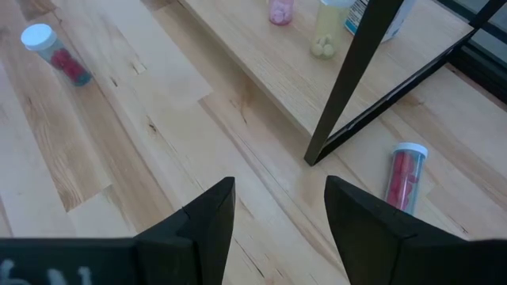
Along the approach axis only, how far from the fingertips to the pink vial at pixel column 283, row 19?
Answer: 17.3 cm in the pointing direction.
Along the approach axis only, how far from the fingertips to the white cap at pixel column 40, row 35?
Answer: 15.2 cm in the pointing direction.
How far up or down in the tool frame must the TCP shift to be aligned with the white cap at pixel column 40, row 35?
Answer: Shift 6.7 cm up.
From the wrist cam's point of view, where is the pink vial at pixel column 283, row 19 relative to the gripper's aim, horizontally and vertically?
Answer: You'd go 1.5 cm right and 8.1 cm up.
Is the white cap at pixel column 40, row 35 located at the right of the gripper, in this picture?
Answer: No.
